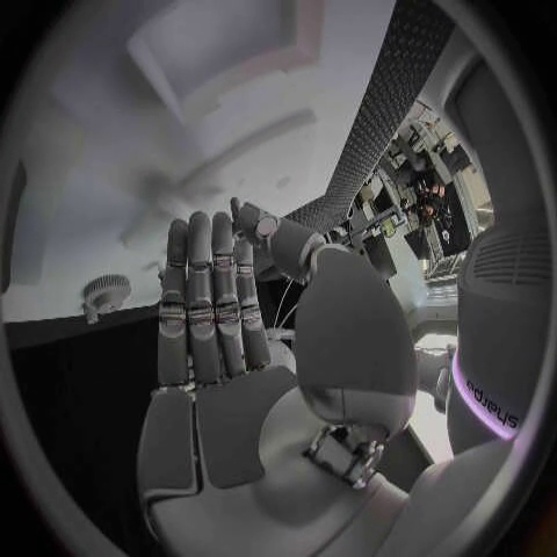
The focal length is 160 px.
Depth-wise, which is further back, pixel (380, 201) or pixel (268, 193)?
pixel (380, 201)
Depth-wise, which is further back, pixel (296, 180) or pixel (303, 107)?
pixel (296, 180)
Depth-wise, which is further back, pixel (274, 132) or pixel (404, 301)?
pixel (404, 301)
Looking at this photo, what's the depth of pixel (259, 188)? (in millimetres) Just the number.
140
